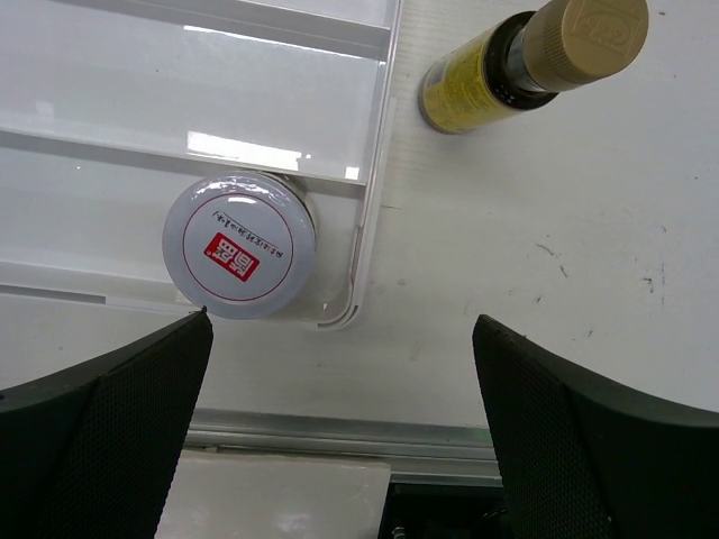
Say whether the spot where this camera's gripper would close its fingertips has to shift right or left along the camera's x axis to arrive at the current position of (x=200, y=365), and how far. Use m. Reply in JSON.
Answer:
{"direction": "left", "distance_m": 0.045}

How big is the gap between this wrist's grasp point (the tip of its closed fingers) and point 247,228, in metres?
0.059

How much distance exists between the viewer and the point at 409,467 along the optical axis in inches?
13.31

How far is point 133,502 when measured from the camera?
9.9 centimetres

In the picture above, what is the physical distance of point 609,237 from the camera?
0.305 meters

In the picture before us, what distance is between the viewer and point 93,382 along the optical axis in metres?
0.087

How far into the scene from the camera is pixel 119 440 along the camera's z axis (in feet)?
0.307

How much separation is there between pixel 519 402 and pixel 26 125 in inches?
11.46

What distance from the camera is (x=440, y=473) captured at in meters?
0.344

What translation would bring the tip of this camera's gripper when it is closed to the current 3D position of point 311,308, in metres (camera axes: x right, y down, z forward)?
(-0.024, 0.004, 0.133)

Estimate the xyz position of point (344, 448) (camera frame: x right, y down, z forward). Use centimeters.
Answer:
(-1.2, 12.9, 32.9)

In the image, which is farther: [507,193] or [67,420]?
[507,193]

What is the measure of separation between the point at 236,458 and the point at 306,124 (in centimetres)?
23.5

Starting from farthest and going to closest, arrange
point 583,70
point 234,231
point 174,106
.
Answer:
point 174,106
point 234,231
point 583,70

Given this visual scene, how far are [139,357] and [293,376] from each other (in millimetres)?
212

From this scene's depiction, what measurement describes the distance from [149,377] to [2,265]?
0.746 ft

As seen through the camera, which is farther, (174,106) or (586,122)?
(586,122)

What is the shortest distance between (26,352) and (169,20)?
225 mm

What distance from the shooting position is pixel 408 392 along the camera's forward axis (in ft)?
1.051

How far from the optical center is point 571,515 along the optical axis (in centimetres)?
8.2

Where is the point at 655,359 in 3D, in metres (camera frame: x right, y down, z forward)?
(0.227, 0.064, 0.335)

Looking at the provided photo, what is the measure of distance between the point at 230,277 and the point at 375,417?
18.7cm

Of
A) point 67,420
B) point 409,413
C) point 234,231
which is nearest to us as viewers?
point 67,420

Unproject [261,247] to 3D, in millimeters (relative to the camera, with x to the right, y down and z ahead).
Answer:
(-40, -12, 179)

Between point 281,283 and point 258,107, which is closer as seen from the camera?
point 281,283

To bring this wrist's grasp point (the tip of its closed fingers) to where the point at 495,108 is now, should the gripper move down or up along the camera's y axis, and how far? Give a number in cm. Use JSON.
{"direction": "up", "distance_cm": 8.8}

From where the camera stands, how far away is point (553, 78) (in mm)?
140
